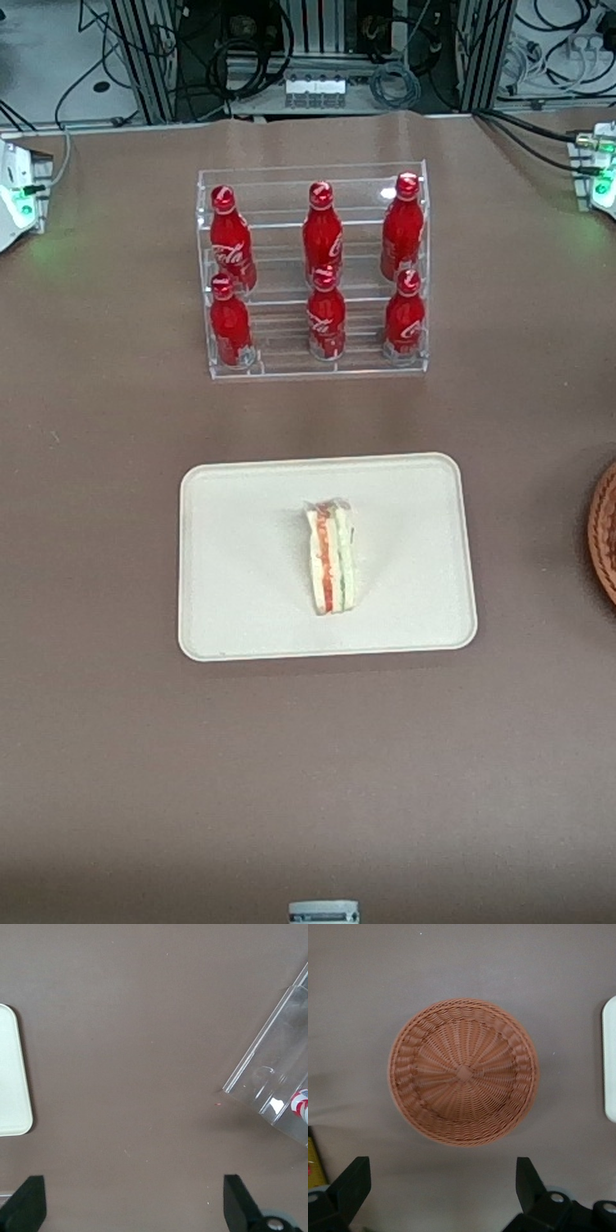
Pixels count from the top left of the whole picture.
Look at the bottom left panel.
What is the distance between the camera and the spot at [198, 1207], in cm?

65.0cm

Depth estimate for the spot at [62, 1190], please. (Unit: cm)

66.4cm

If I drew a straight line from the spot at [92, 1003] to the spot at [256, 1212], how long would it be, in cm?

52.9cm

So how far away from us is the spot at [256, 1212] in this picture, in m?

0.108m

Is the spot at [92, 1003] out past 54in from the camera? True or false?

False

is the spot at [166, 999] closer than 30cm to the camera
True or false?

False

